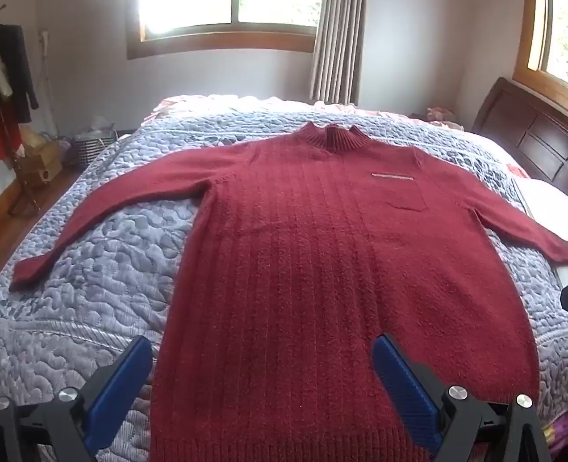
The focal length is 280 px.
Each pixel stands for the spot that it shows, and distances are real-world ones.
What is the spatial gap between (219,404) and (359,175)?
0.417 metres

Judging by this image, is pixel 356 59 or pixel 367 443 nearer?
pixel 367 443

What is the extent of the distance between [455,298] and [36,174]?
101.30 inches

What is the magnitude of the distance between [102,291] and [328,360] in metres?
0.242

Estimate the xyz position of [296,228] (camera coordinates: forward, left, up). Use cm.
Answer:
(34.3, -1.5, 0.3)

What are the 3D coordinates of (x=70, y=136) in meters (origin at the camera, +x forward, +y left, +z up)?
(1.816, 1.882, 0.917)

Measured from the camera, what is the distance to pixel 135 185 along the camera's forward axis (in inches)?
14.73

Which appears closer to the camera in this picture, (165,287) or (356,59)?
(165,287)

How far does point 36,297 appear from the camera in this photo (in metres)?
0.273

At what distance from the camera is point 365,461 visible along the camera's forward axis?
0.166m

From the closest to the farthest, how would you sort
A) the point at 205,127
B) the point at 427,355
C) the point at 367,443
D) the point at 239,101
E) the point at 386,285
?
the point at 367,443
the point at 427,355
the point at 386,285
the point at 205,127
the point at 239,101

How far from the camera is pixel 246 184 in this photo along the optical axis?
0.414m

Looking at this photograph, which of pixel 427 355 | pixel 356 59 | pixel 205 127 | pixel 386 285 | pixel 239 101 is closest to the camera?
pixel 427 355

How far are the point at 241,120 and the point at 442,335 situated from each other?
1.982ft

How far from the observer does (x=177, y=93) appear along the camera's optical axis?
1.834 m

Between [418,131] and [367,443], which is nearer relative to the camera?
[367,443]

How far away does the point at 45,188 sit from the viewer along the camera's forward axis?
159.5 centimetres

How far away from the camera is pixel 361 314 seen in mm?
272

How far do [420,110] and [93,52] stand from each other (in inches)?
105.91

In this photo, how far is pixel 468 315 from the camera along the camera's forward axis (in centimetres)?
27.5

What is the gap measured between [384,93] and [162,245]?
2.066 meters

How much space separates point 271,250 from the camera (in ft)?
1.023

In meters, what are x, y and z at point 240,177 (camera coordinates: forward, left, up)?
(0.429, 0.068, 0.086)
